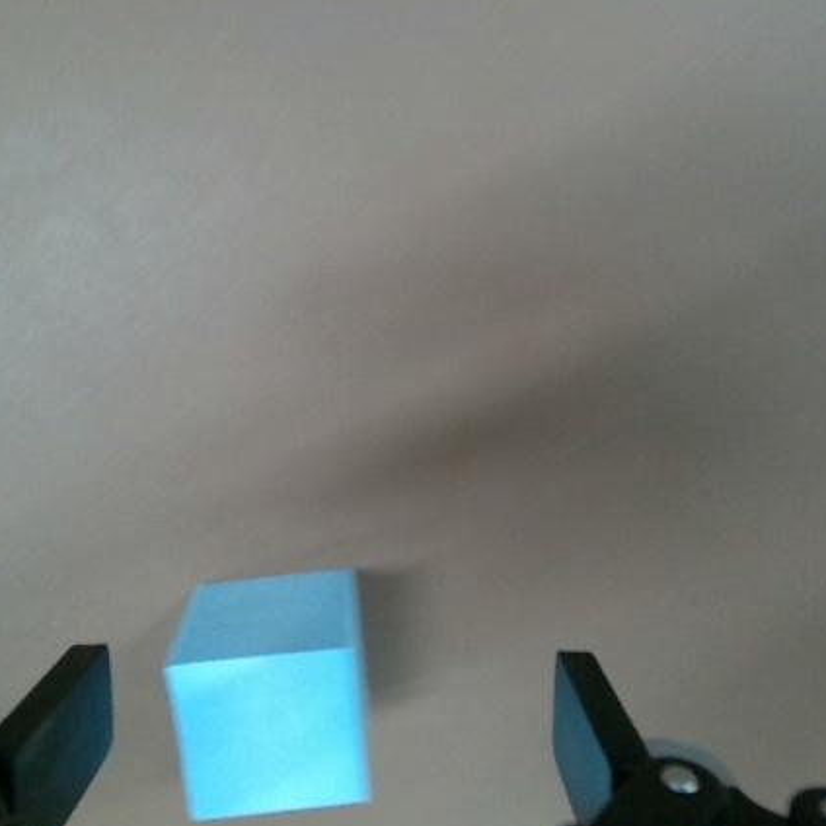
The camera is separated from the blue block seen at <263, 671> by 24 centimeters.
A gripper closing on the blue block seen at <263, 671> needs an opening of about 6 centimeters.
